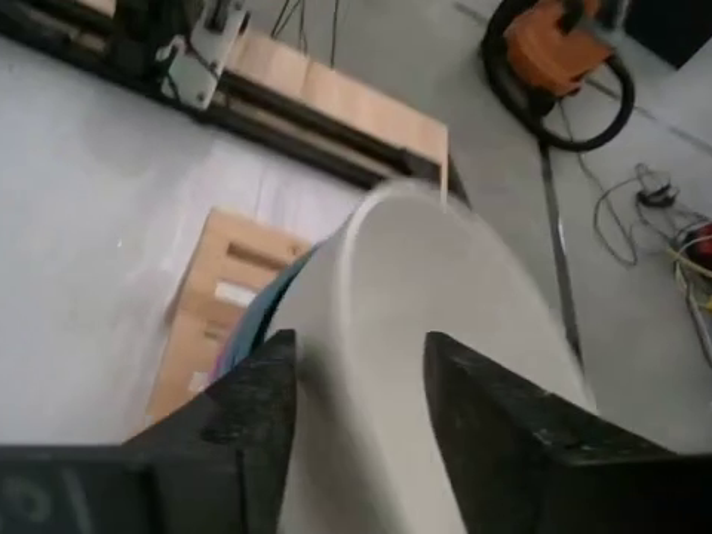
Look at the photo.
I'm trying to tell which is farther from the camera, the spot at <671, 496> or the spot at <625, 334>.
Answer: spot at <625, 334>
i need the depth for the spot at <110, 376>
Answer in m. A rough figure will do.
Answer: 0.4
Ranking the spot at <610, 352> and the spot at <610, 192> by distance from the camera, which comes out farther?
Answer: spot at <610, 192>
Give me the range from the camera to the spot at <381, 83>. Answer in m. A rough figure will do.
Answer: 2.3
